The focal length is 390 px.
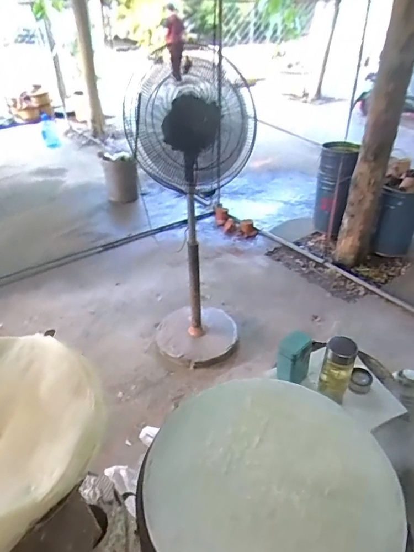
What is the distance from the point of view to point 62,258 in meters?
2.740

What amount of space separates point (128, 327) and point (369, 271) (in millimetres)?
1710

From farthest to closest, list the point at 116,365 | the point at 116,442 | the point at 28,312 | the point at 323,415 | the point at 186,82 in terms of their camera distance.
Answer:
the point at 28,312, the point at 116,365, the point at 116,442, the point at 186,82, the point at 323,415

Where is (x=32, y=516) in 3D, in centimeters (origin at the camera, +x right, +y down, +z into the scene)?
(-24.0, 33.2, 54.3)

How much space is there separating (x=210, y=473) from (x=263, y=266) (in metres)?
2.104

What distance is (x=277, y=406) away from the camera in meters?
0.717

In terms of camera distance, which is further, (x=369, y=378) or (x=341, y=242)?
(x=341, y=242)

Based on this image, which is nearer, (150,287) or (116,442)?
(116,442)

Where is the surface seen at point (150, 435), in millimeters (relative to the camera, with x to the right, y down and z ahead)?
(-203, 577, 1428)

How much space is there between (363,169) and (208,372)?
5.247 feet

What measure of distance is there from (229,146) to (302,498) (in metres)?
1.237

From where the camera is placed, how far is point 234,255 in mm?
2819

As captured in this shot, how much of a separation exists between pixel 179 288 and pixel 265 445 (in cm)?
181.2

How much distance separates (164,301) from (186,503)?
1822 millimetres

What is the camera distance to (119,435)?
5.448 ft

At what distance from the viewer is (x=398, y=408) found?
111.6 cm

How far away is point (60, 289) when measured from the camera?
8.361 ft

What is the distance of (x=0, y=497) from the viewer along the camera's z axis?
575 mm

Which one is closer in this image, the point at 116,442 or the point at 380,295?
the point at 116,442

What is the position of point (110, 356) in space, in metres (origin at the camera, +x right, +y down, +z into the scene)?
(-0.495, 0.410, 2.014)

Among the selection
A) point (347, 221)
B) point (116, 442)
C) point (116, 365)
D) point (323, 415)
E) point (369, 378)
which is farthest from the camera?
point (347, 221)

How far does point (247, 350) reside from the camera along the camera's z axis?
6.967ft

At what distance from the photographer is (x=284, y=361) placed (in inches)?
43.98
